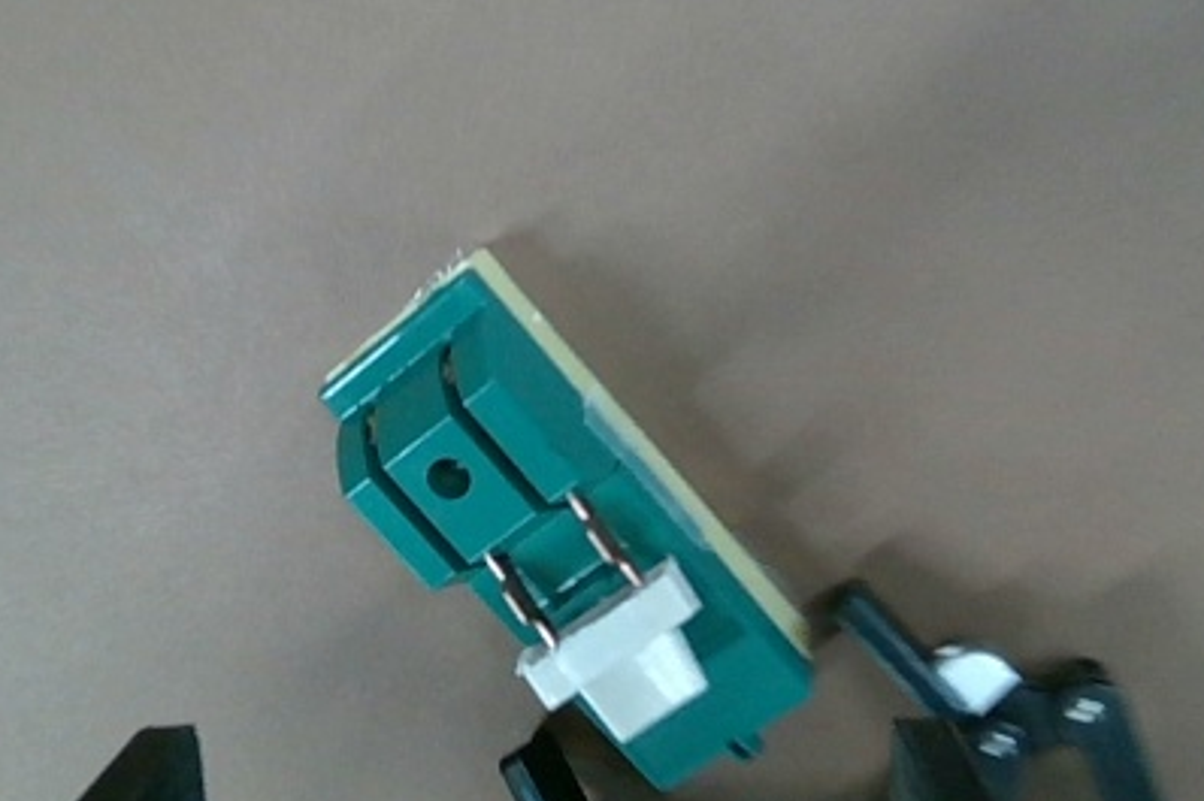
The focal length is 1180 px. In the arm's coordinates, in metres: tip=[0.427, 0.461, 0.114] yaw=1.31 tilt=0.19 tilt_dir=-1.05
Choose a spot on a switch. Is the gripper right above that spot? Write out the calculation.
Switch: at (561, 524)
Going straight down, the gripper lands at: (624, 507)
Offset right in the image: about -0.014 m
Offset up in the image: about -0.004 m
Image right, in the arm's axes = (cos(yaw), sin(yaw)) = (cos(1.31), sin(1.31)) = (0.258, 0.966)
Image up, in the arm's axes = (-sin(yaw), cos(yaw)) = (-0.966, 0.258)
Move = offset right * image right + offset up * image up = -0.014 * (0.258, 0.966) + (-0.004) * (-0.966, 0.258) = (0.000, -0.015) m
Target = tip + move = (0.427, 0.461) + (0.000, -0.015) = (0.427, 0.446) m
Distance to move = sqrt(0.000^2 + (-0.015)^2) = 0.015 m
Lined up (within 0.02 m)? 0.015 < 0.02, so yes
